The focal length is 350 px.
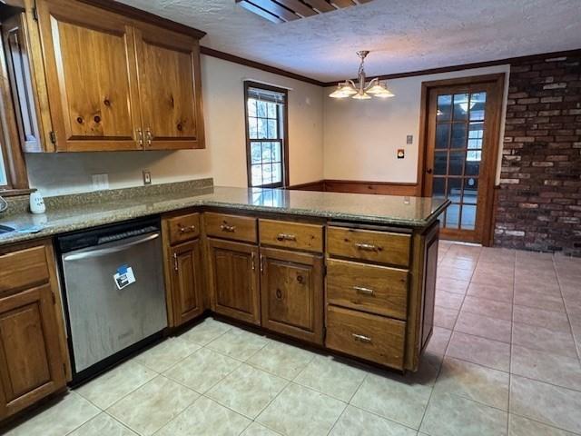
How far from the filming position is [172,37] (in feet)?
8.60

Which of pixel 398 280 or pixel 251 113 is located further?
pixel 251 113

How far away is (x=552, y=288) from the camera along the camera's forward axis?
320 cm

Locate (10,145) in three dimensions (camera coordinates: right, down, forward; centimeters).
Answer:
(-167, -43, 212)

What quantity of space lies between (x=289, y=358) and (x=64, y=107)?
6.61 ft

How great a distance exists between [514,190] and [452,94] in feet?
4.63

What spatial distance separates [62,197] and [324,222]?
5.76 ft

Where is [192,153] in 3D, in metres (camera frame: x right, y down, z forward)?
(-0.91, -0.60, 3.29)

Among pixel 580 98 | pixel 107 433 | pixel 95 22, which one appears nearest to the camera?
pixel 107 433

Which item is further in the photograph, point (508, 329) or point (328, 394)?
point (508, 329)

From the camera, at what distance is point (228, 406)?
5.96ft

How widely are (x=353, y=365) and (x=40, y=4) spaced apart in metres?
2.70

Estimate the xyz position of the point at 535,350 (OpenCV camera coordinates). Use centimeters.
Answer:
(156, 84, 227)

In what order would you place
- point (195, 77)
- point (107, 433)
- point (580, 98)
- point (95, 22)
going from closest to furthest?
point (107, 433) → point (95, 22) → point (195, 77) → point (580, 98)

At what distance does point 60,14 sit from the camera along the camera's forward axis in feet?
6.57

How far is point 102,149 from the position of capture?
228 centimetres

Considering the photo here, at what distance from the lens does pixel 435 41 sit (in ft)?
10.7

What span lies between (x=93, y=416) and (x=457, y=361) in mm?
2039

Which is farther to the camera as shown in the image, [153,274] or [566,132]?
[566,132]

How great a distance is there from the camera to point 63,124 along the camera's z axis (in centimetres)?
207

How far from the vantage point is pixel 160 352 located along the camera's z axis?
2.30 m

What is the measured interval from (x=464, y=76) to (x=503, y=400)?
3811 mm

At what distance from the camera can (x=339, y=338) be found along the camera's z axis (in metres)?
2.13
